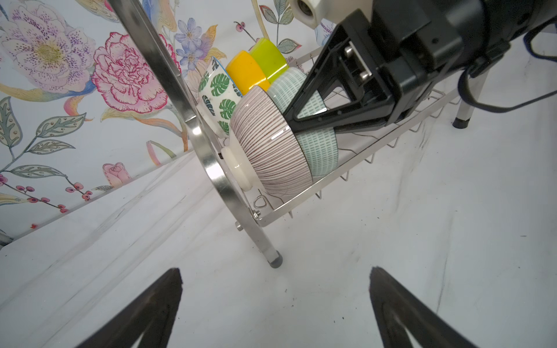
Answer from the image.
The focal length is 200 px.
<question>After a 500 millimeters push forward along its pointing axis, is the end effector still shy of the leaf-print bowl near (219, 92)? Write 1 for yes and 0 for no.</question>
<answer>0</answer>
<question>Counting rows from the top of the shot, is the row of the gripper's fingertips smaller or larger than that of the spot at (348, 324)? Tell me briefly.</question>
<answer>The row number is smaller for the gripper's fingertips.</answer>
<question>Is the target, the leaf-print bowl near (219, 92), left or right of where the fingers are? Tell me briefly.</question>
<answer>The leaf-print bowl near (219, 92) lies to the gripper's left.</answer>
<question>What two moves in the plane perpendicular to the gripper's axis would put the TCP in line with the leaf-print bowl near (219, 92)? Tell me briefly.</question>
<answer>It's 6.5 centimeters to the left and 6.0 centimeters up.</answer>
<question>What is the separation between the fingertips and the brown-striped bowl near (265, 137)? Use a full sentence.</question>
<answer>Measured at the fingertips, my distance to the brown-striped bowl near (265, 137) is 9.7 centimeters.</answer>
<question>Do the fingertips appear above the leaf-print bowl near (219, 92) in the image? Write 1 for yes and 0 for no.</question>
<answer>0.</answer>
